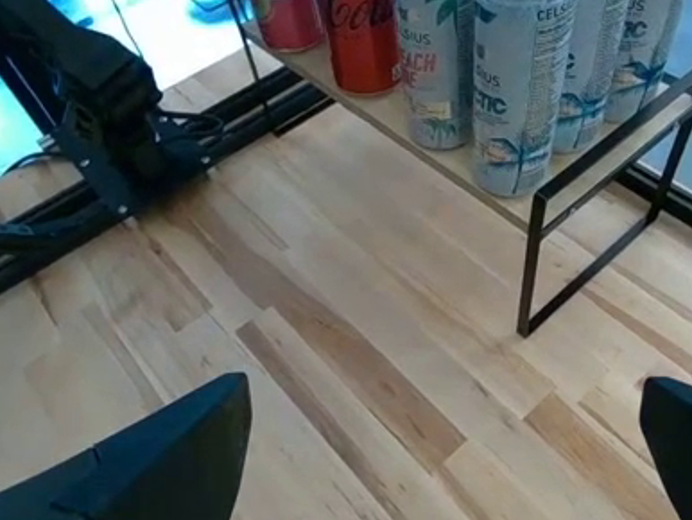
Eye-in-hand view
1. What's the approach distance from the fingertips to the canned beverage near [443, 110]?
36 cm.
2. What lateral and vertical jog brings the TCP onto the line toward the red can near [377, 76]?
Left 4 cm; up 6 cm.
3. Please tell me if, in the camera image, the end effector must shift up or down to be aimed at the canned beverage near [443, 110].
Up.
4. Along the gripper's pointing direction, how far is the fingertip plane from the red can near [377, 76]?
43 cm.
